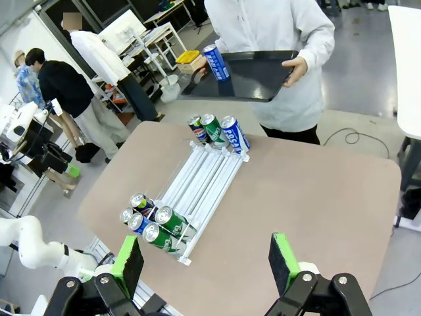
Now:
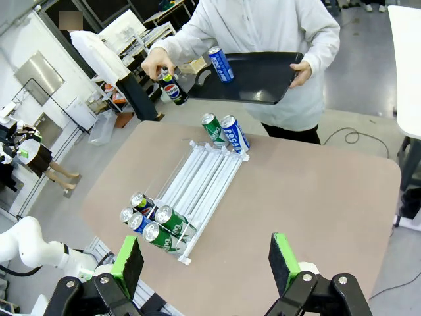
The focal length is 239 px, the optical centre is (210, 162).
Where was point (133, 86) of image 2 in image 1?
[134, 86]
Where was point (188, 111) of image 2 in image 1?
[188, 111]
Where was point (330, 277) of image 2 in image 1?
[330, 277]
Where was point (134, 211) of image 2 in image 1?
[134, 212]
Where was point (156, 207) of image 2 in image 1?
[156, 208]
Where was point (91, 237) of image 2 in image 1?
[91, 237]
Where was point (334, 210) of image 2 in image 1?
[334, 210]
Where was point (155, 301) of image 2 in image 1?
[155, 301]
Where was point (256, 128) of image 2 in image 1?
[256, 128]
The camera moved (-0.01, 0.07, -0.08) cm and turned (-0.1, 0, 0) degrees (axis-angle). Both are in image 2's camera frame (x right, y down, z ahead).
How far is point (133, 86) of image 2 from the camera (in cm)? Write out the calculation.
In image 1: (134, 86)
Lens distortion: too large to triangulate
Estimated depth ≈ 247.2 cm
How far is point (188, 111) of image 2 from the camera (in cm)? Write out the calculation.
In image 1: (188, 111)
Lens distortion: small
Without the rotation = (188, 111) rotated by (0.1, 0, 0) degrees = (188, 111)
Parallax in x = 188 - 188 = 0 px, too small to triangulate
Estimated depth ≈ 275.4 cm
